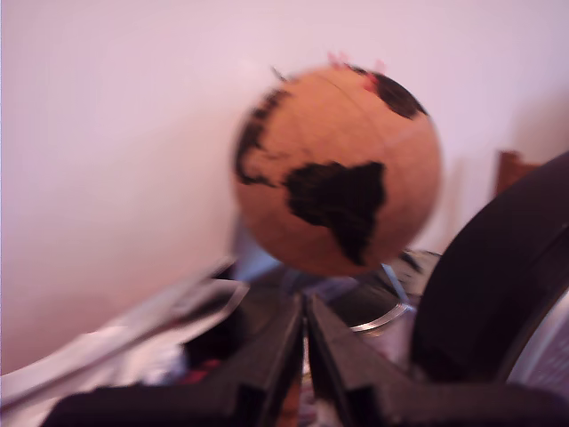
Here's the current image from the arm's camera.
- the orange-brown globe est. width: 212 mm
